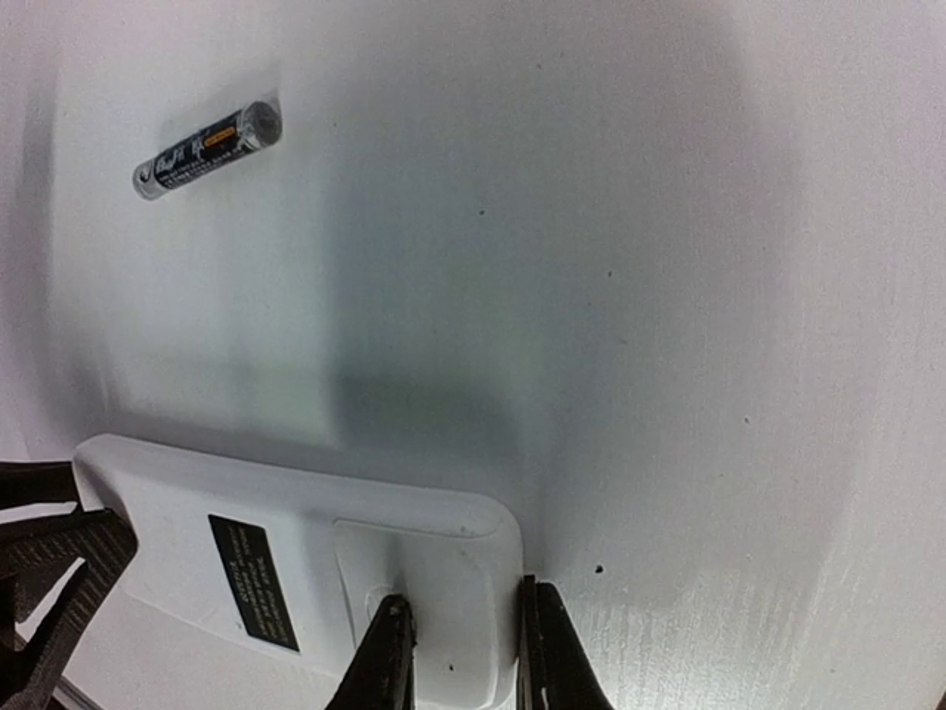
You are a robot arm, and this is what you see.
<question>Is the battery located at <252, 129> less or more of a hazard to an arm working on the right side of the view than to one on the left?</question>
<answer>less</answer>
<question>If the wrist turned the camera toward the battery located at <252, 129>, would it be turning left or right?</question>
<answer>left</answer>
